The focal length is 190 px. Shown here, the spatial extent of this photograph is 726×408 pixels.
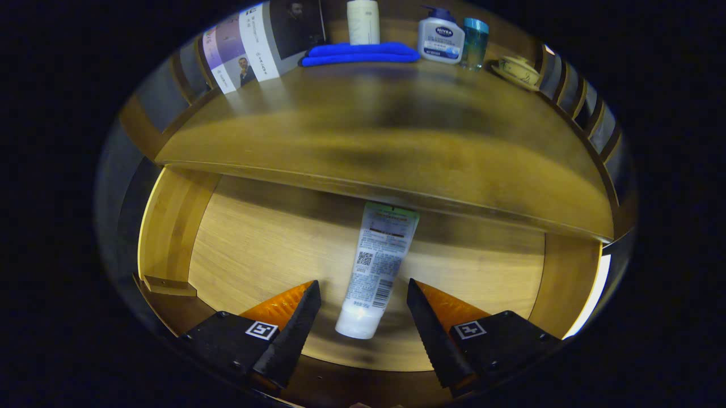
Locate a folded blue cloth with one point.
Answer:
(360, 54)

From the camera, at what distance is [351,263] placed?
0.167 metres

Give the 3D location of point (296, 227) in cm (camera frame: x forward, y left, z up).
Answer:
(18.5, 7.5, -1.9)

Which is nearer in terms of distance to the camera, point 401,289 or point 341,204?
point 401,289

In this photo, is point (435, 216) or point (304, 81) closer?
point (304, 81)

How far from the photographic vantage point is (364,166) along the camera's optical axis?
0.259ft

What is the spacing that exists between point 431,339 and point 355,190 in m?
0.098

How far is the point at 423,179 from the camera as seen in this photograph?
0.245 ft

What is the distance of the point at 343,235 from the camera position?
180mm

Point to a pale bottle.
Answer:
(363, 21)

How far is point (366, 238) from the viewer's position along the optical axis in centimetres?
15.8

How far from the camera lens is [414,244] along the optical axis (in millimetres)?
174

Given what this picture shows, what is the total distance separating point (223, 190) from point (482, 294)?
365 mm

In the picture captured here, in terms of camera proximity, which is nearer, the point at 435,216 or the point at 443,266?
the point at 443,266

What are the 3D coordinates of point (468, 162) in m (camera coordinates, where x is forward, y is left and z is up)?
(0.078, -0.049, 0.028)

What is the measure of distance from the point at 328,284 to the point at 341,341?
7.2 cm

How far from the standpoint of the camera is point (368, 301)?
13.4 centimetres

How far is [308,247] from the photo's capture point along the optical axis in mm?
176

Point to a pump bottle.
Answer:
(439, 38)

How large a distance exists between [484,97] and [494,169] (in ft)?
0.351
